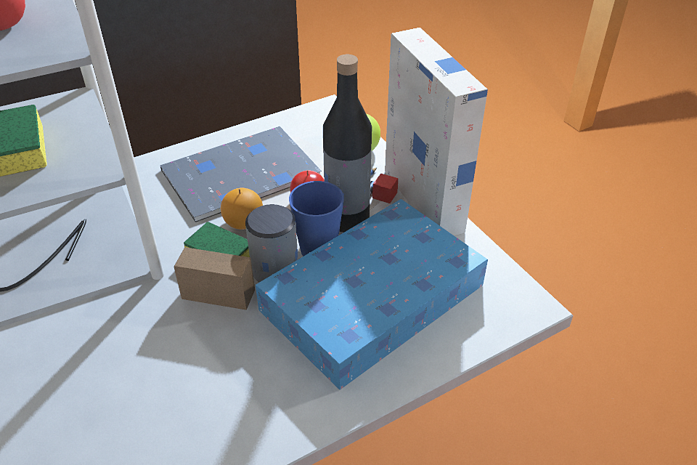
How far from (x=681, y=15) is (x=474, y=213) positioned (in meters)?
1.89

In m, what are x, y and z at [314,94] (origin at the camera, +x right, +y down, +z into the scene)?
(-0.139, -0.570, 2.857)

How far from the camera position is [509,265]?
110.9cm

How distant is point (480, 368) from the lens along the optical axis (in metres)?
0.98

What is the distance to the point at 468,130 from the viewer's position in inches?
39.91

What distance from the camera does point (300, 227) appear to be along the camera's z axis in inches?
41.84

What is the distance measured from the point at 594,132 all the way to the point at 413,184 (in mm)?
1720

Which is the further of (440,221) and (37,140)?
(440,221)

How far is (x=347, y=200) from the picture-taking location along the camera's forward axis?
43.93 inches

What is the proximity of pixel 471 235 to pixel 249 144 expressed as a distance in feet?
1.52

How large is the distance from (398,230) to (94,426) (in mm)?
513

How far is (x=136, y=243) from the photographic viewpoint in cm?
113.0

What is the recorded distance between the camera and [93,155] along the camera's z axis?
3.263 feet

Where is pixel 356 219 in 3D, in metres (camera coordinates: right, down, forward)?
(0.013, -0.022, 1.148)

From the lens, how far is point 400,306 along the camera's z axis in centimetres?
96.9

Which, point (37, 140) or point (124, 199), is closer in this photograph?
point (37, 140)

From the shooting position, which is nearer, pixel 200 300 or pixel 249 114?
pixel 200 300

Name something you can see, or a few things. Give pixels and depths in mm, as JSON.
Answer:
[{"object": "box", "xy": [369, 290], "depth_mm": 991}]
